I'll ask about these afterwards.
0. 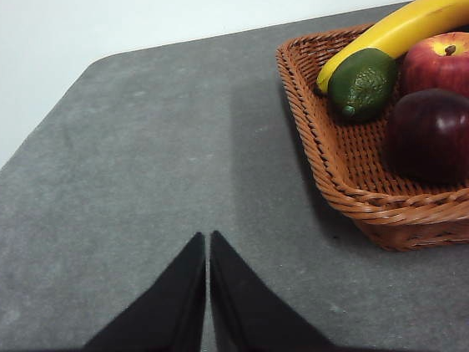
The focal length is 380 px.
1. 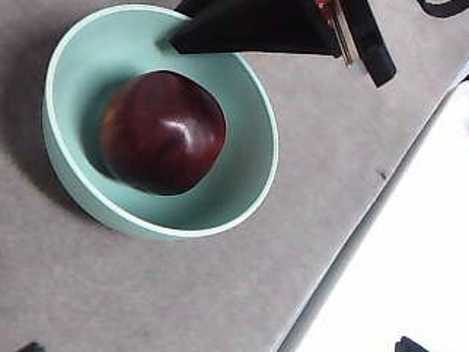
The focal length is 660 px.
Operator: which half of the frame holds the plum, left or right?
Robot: left
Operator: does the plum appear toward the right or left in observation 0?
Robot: right
